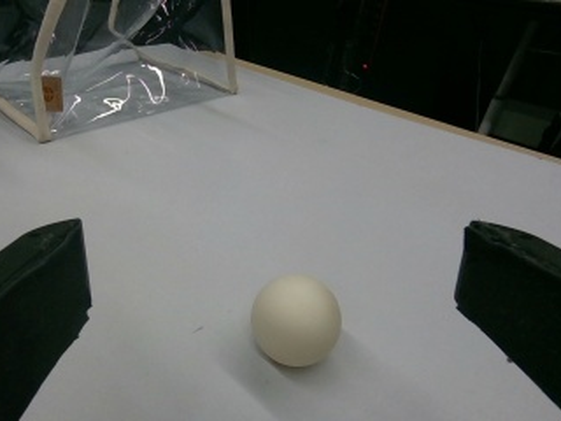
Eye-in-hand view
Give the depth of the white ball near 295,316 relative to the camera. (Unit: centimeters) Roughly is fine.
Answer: 16
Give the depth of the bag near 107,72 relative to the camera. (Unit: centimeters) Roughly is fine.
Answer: 52
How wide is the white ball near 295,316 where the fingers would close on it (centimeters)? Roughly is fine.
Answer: 4
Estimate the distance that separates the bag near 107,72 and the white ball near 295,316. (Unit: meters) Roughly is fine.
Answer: 0.47
